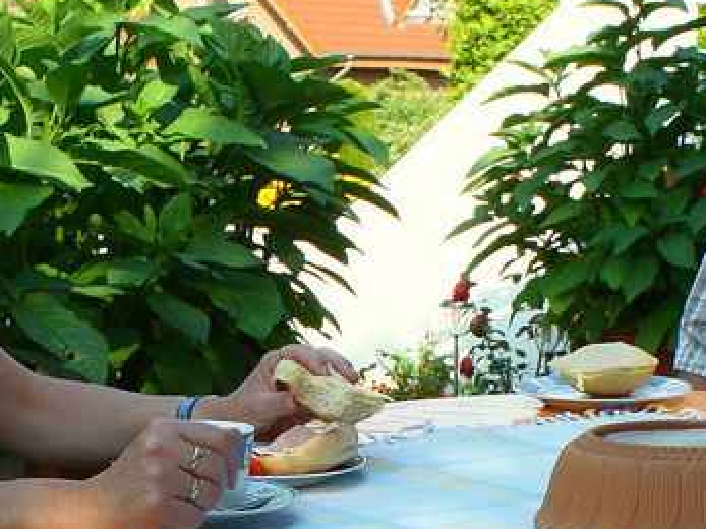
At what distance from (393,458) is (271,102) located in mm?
1785

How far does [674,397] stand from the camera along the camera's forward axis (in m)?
2.38

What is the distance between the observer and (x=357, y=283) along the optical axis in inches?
455

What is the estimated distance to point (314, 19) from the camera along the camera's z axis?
114ft

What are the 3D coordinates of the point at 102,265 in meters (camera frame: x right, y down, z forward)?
(-0.49, 0.00, 3.25)

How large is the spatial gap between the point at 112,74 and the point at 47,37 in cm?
17

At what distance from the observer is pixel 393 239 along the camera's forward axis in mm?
12555

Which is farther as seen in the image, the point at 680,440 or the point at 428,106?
the point at 428,106

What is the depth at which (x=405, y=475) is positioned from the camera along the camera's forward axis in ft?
6.26

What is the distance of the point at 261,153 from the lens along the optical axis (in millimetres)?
3485

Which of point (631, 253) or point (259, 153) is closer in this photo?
point (259, 153)

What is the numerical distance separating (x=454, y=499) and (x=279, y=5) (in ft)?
109

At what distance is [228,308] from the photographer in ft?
10.9

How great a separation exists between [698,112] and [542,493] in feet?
8.79

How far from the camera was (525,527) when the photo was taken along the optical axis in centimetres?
162

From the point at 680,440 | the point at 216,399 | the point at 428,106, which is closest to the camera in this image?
the point at 680,440

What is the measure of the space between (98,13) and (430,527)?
2384 mm

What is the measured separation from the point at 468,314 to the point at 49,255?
11.7 feet

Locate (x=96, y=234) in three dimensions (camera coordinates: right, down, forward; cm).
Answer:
(-52, -6, 341)

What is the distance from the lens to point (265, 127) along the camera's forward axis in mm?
3679

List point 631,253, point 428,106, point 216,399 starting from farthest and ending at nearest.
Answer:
1. point 428,106
2. point 631,253
3. point 216,399

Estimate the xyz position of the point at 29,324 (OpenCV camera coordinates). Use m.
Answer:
(-0.56, 0.10, 2.90)

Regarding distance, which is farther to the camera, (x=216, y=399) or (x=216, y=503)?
(x=216, y=399)
